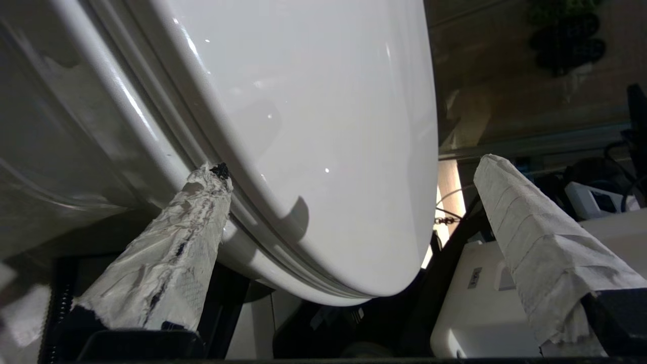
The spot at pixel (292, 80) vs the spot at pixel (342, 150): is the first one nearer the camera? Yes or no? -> Yes
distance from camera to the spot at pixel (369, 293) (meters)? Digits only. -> 0.254
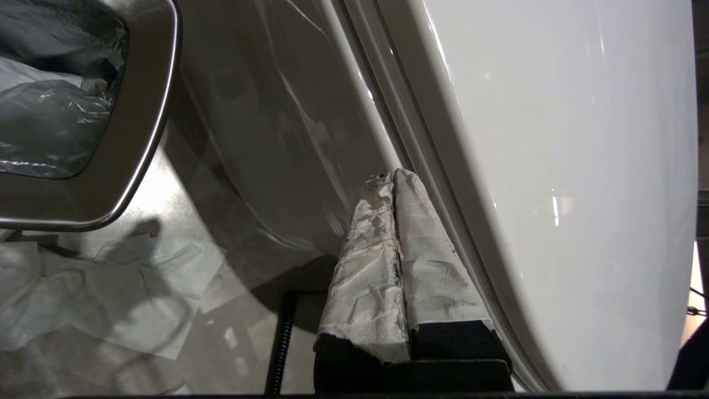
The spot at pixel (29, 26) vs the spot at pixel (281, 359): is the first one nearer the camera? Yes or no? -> Yes
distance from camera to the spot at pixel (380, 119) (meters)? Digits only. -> 0.171
